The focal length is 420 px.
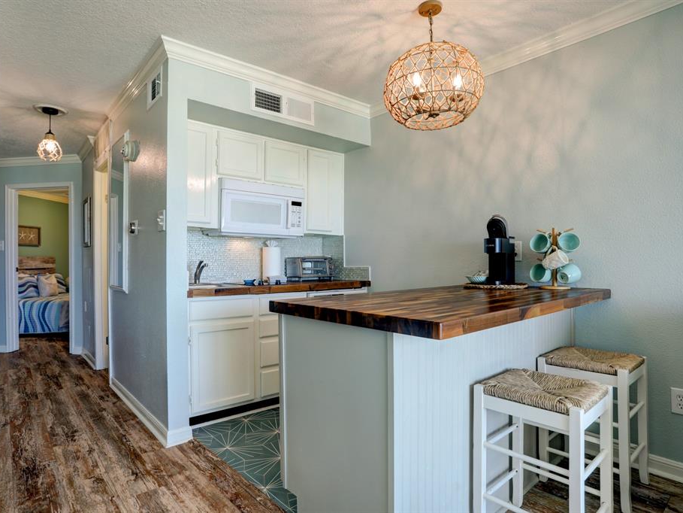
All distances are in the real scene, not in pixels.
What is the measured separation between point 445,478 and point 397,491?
0.26m

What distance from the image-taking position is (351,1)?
2.08 metres

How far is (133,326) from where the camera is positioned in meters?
2.99

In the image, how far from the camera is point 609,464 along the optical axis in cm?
154

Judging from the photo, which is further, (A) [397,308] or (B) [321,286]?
(B) [321,286]

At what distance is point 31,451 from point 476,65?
3.09m

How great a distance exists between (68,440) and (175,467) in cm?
84

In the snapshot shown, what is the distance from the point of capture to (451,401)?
1.51 m

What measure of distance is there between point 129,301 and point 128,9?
6.24ft

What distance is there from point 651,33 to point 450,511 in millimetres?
2403

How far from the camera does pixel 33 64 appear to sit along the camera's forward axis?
259cm

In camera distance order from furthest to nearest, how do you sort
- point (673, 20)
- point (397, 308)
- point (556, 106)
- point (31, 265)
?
point (31, 265) > point (556, 106) > point (673, 20) > point (397, 308)

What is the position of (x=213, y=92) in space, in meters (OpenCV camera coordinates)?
(-0.81, -1.04, 2.66)

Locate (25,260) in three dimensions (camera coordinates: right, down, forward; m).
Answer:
(-5.64, 0.07, 7.36)

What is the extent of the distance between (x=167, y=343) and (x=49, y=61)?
6.19 feet

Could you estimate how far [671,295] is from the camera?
2108 mm

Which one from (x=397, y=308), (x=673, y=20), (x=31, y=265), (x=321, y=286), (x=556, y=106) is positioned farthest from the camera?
(x=31, y=265)

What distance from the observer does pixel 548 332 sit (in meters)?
2.16

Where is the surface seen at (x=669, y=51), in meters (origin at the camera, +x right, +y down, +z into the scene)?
(1.58, -0.99, 2.11)

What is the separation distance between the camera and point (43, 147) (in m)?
3.26

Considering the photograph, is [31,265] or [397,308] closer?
[397,308]

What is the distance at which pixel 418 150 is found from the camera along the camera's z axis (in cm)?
321

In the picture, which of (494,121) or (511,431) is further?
(494,121)
